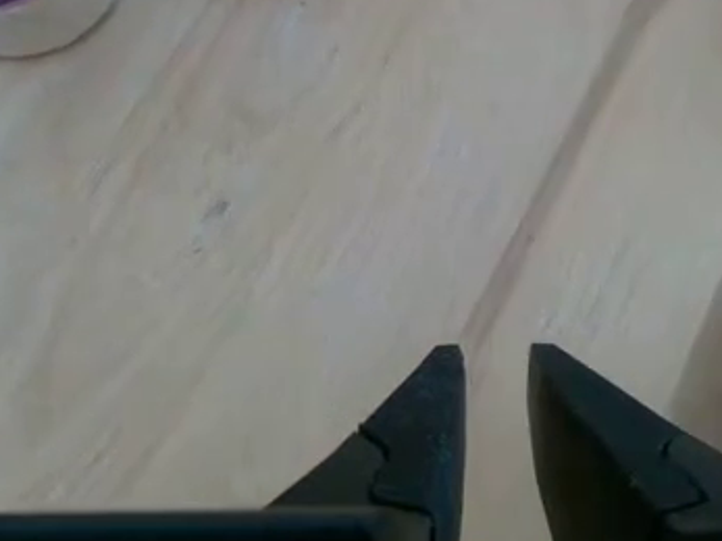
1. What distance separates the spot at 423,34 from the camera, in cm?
16.4 cm.
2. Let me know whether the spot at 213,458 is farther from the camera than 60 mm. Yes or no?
Yes.
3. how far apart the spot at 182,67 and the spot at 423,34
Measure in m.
0.059 m.
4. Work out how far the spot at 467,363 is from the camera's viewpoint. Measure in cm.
14.7 cm.
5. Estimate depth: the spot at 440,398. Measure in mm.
84 mm.
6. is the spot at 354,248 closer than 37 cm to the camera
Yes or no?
Yes.
